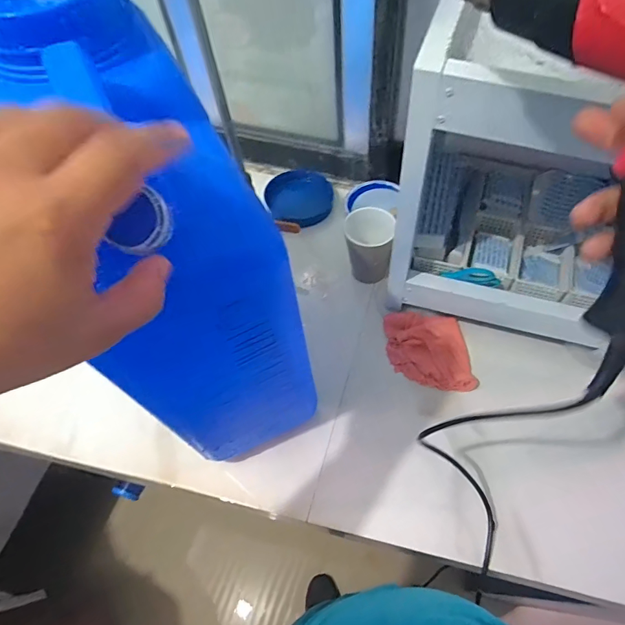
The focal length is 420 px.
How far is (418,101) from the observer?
41.4 centimetres

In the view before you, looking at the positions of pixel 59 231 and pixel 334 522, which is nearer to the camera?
pixel 59 231

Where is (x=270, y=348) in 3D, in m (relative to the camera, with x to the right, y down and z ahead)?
(-0.035, 0.036, 0.393)

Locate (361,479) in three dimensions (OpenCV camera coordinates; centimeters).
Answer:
(6.9, 22.9, 54.8)

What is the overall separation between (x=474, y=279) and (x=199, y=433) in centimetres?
41.3

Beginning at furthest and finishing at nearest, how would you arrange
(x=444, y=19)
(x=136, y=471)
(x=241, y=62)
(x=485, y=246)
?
(x=241, y=62)
(x=485, y=246)
(x=136, y=471)
(x=444, y=19)

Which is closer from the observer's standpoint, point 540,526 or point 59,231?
point 59,231

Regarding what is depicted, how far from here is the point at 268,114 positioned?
0.803 meters

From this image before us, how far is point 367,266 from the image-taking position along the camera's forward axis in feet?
2.242

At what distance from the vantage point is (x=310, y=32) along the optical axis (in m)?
0.677

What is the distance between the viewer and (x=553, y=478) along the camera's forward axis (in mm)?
515

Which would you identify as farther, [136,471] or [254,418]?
[136,471]

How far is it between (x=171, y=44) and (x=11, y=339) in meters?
0.729

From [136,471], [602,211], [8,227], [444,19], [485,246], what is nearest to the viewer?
[8,227]

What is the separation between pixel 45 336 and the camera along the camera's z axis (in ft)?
0.642

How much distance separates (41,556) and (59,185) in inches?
47.35

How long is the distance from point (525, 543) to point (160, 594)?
115.1cm

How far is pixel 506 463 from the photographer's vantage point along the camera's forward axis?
0.531m

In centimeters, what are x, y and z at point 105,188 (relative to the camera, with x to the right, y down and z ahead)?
(-8.2, -4.8, 19.3)

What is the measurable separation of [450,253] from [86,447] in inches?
22.94

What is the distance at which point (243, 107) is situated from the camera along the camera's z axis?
0.811 meters

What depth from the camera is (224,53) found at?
0.754 meters

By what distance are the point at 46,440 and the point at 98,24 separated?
20.03 inches
